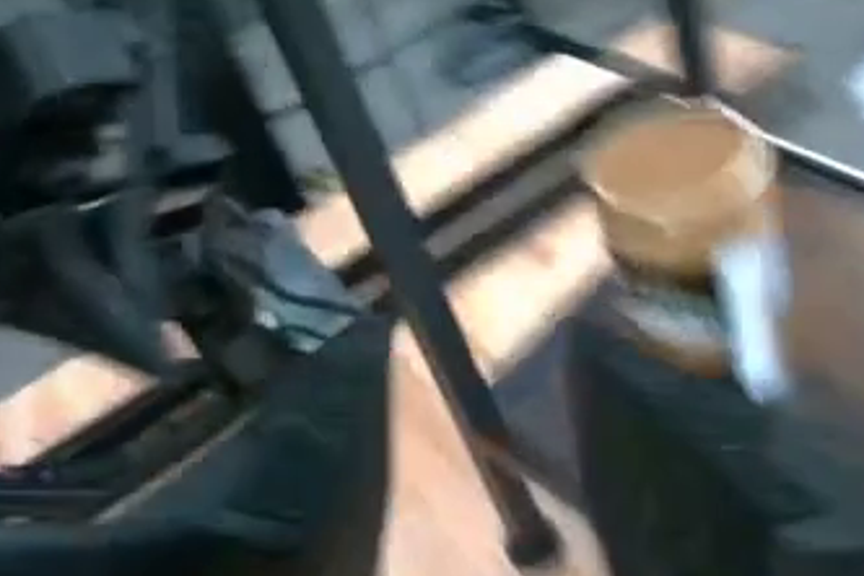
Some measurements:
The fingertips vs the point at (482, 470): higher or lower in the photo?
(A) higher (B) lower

(A)

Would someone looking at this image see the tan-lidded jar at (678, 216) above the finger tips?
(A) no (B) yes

(B)

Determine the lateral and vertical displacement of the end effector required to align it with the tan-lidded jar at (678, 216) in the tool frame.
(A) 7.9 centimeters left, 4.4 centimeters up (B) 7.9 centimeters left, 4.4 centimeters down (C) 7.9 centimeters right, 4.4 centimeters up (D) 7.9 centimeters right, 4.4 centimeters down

(D)

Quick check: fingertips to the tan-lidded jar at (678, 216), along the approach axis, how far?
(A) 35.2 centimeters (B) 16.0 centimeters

(B)

